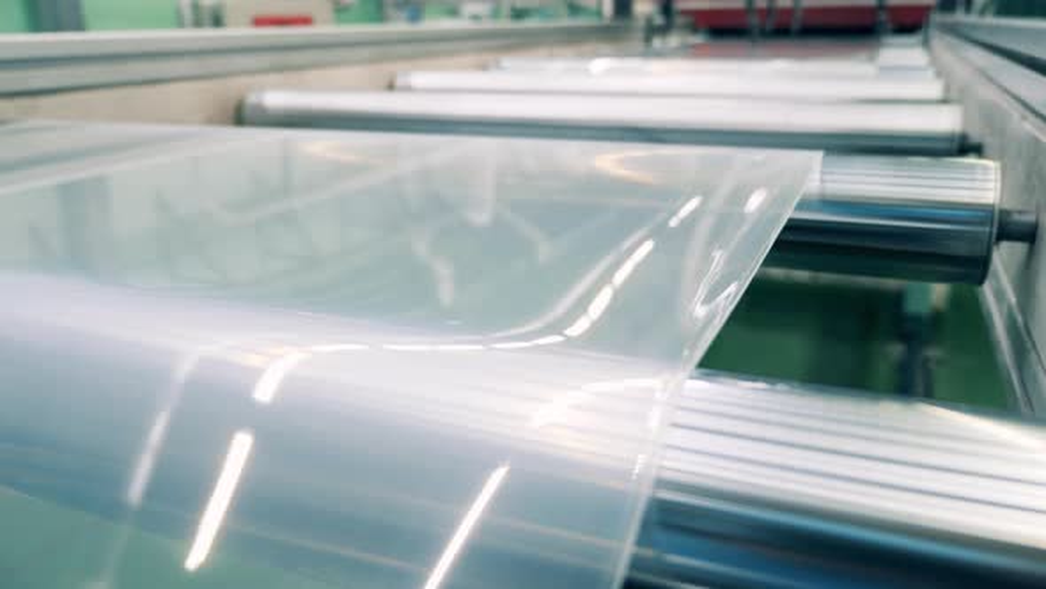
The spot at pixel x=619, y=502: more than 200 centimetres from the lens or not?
No.
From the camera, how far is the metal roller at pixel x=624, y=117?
183.5 centimetres.
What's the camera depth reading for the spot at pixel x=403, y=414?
91.1 centimetres.
